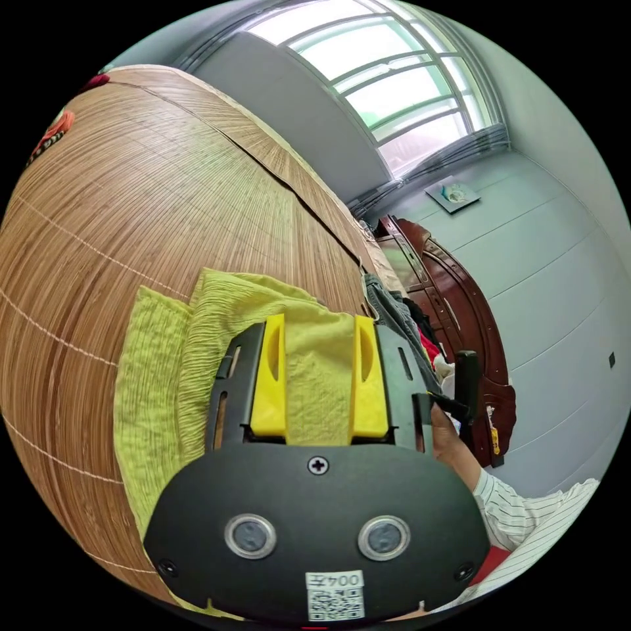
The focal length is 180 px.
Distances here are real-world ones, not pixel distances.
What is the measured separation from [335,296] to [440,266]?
1.687m

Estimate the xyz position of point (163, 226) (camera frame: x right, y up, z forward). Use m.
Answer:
(-0.161, 0.099, 0.138)

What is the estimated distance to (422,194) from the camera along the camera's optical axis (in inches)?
78.16

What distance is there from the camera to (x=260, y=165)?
0.414 metres

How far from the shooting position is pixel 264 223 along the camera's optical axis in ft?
1.006

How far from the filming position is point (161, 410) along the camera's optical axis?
79mm

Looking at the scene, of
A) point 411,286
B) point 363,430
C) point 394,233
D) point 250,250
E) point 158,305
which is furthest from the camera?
point 394,233

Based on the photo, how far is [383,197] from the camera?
6.890 ft

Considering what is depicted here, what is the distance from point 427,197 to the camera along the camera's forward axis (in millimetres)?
1922

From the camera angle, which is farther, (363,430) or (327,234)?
(327,234)

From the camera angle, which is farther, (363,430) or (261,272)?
(261,272)

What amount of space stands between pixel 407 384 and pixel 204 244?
23.1 centimetres

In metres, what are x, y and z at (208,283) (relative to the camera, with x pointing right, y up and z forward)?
(-0.092, 0.032, 0.138)

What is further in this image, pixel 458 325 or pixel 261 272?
pixel 458 325

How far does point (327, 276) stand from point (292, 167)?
2.149ft

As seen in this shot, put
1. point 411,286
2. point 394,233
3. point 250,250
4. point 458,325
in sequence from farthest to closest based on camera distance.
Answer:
point 394,233 → point 411,286 → point 458,325 → point 250,250

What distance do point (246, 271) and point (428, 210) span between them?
103.15 inches

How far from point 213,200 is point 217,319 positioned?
21.3 centimetres

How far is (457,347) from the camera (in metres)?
1.120

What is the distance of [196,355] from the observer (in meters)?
0.108

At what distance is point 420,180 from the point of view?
1.875 m

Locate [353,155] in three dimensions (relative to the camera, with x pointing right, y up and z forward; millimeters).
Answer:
(428, 1976, 1659)

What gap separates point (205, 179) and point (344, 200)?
2.478 metres
